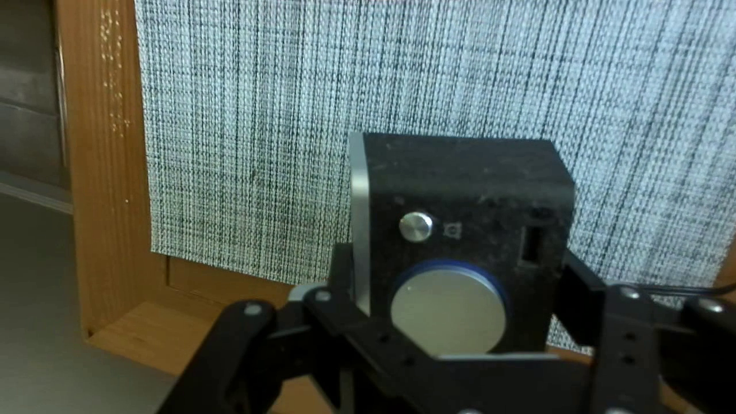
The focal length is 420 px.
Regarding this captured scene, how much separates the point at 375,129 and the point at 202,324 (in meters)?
0.193

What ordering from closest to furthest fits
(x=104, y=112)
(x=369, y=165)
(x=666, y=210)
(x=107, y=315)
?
(x=369, y=165) → (x=666, y=210) → (x=104, y=112) → (x=107, y=315)

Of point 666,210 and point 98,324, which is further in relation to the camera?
point 98,324

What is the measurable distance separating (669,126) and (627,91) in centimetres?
2.6

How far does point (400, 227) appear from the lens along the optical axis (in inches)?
5.45

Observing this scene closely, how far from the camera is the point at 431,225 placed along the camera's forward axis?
0.452 feet

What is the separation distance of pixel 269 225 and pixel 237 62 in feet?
0.316

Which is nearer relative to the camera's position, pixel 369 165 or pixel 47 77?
pixel 369 165

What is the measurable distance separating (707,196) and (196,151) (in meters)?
0.276

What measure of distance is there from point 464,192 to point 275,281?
0.579ft

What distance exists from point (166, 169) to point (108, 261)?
95 mm

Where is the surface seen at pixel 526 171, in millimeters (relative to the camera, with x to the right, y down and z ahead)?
(52, -13, 142)

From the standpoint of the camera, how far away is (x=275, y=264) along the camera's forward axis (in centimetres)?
26.9

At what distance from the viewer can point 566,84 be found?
0.664 ft

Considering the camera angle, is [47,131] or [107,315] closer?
[107,315]

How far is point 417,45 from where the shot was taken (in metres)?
0.212

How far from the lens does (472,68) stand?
0.686ft

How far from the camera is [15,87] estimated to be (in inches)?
42.66

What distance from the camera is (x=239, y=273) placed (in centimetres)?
28.3

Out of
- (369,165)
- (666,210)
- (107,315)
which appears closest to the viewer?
(369,165)

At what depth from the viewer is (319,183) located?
0.805 ft

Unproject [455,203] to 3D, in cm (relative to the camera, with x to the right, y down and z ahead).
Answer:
(2.7, -0.2, 13.6)

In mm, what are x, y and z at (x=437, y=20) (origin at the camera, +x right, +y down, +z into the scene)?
(32, -92, 206)
